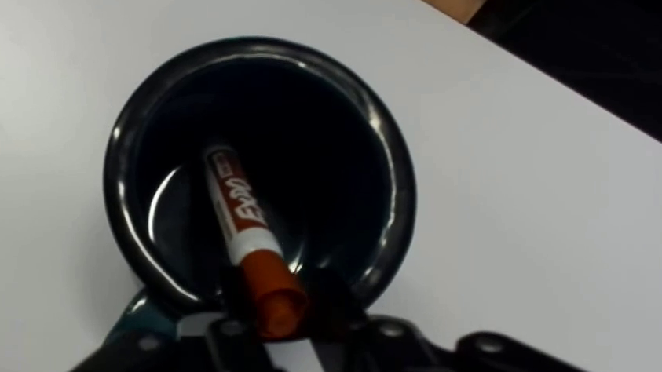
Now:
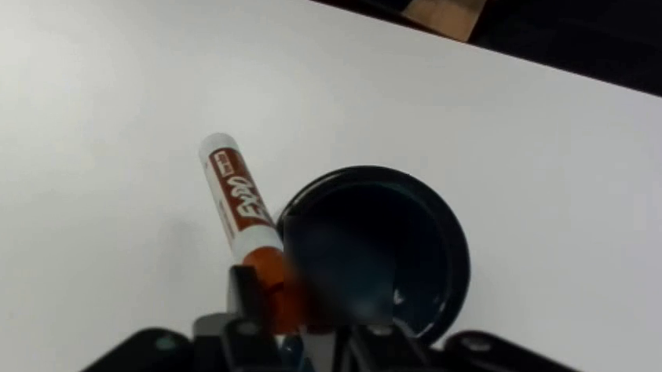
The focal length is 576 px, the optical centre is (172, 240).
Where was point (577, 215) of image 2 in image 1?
[559, 269]
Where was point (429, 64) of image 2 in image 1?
[411, 33]
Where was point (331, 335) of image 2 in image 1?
on the gripper
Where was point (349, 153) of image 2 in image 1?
hidden
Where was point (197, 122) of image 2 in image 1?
[103, 12]
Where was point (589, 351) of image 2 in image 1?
out of view
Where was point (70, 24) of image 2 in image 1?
out of view
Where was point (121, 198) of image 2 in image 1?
out of view
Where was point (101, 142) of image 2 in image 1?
out of view
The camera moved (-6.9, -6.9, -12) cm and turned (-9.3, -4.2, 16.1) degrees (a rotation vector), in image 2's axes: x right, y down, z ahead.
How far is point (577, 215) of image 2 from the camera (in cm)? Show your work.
Match in image 1: (559, 269)
Lens distortion: small
Without the rotation = (559, 269) rotated by (9.3, 4.2, -16.1) degrees = (611, 52)
Disparity in y = 52 - 215 = -163 px
Pixels from centre = 52 - 240 = -188 px
Depth = (focal length * move down - pixels from centre * move ahead) / disparity = (576 * (-6.9) - (-188) * (-12)) / (-163) = (-3974.4 - 2256) / (-163) = -6230.4 / (-163) = 38.2 cm
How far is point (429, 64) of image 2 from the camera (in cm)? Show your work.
Match in image 1: (411, 33)
Lens distortion: small
Without the rotation = (411, 33) rotated by (9.3, 4.2, -16.1) degrees = (395, -162)
Disparity in y = -162 - 64 = -226 px
Pixels from centre = -162 - 240 = -402 px
Depth = (focal length * move down - pixels from centre * move ahead) / disparity = (576 * (-6.9) - (-402) * (-12)) / (-226) = (-3974.4 - 4824) / (-226) = -8798.4 / (-226) = 38.9 cm
